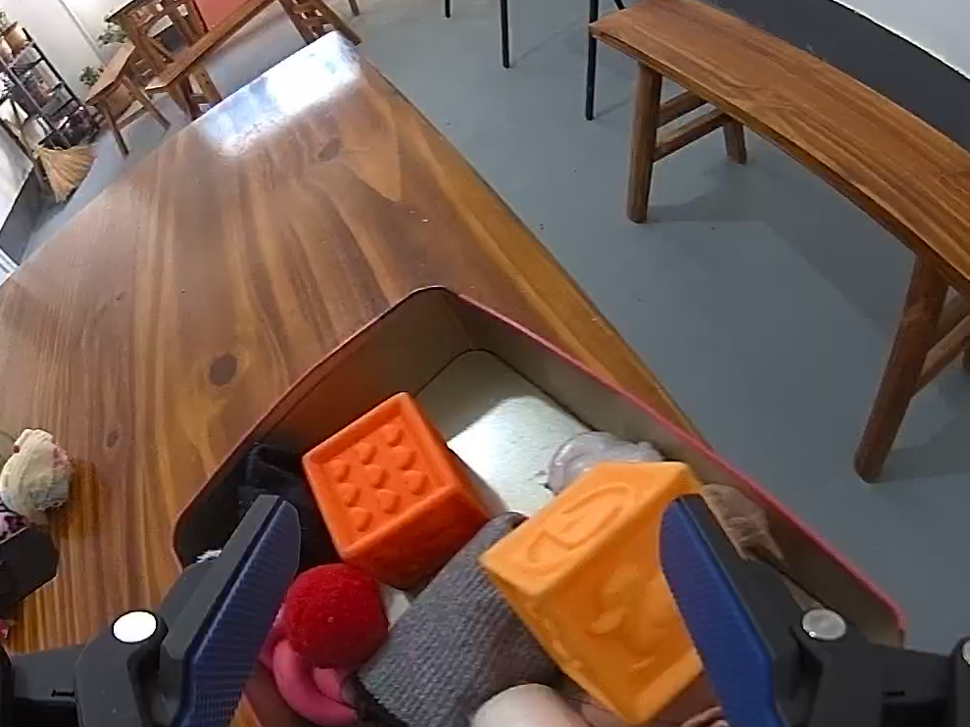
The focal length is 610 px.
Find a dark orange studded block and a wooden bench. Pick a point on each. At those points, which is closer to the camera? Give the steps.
Dark orange studded block: at (393, 492), depth ≈ 22.1 cm
Wooden bench: at (834, 149), depth ≈ 70.6 cm
Depths: 22.1 < 70.6
Answer: dark orange studded block
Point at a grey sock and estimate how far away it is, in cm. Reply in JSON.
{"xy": [447, 658], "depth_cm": 18.3}
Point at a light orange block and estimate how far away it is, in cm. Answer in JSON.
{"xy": [604, 605], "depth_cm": 14.6}
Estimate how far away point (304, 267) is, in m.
0.41
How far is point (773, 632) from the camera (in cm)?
7.1
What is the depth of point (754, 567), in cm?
8.7
